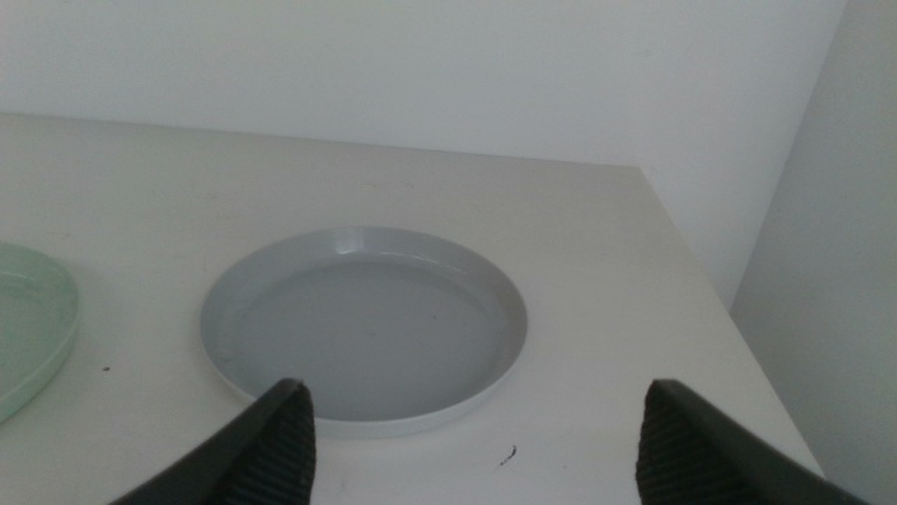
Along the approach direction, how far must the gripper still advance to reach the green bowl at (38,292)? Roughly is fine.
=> 257 mm in the pointing direction.
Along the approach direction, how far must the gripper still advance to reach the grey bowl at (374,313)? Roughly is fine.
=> 265 mm in the pointing direction.
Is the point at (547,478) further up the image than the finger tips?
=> No.
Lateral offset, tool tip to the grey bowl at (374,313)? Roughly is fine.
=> Best guess: 55 mm to the left.
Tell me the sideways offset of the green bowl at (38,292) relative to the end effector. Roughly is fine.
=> 260 mm to the left to line up with the green bowl at (38,292).
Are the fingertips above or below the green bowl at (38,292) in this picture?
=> In the picture, the fingertips are below the green bowl at (38,292).
